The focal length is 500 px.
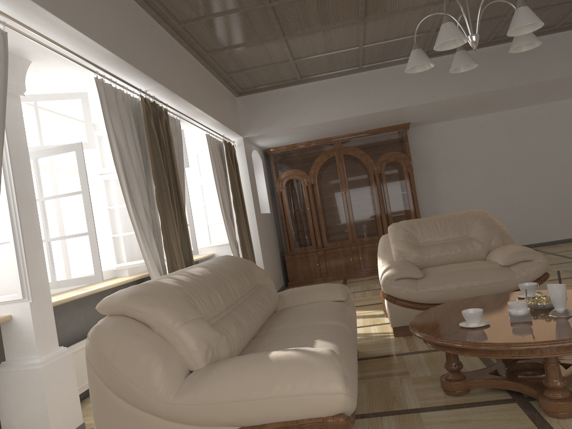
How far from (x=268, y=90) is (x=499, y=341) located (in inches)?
202

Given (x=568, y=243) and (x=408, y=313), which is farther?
(x=568, y=243)

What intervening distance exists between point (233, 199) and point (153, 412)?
4370 millimetres

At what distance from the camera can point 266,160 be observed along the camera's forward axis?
8.42m

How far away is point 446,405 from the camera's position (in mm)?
2567

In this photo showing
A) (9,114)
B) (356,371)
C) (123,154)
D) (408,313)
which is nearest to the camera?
(356,371)

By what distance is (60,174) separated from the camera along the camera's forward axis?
13.7 feet

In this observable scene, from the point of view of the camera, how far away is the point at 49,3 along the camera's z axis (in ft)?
8.22

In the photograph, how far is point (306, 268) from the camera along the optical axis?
8.06 metres

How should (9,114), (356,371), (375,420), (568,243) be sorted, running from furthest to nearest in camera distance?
(568,243) → (9,114) → (375,420) → (356,371)

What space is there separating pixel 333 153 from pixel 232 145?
206 centimetres

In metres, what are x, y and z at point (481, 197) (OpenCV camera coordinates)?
(3.26, -0.28, 8.24)

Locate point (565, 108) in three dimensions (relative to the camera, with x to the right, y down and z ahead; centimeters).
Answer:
(454, -172, 805)

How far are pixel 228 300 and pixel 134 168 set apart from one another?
1.48 meters

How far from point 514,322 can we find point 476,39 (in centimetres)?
149

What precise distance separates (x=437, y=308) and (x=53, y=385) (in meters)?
2.30

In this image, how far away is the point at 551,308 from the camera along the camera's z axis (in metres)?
2.60

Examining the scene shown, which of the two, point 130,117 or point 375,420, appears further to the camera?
point 130,117

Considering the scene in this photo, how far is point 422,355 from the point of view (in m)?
3.45

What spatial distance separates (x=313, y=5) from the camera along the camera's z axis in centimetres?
434

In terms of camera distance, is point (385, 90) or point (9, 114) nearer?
point (9, 114)

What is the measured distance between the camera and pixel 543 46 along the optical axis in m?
6.21

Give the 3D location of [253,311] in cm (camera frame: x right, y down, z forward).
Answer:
(-18, 56, 283)
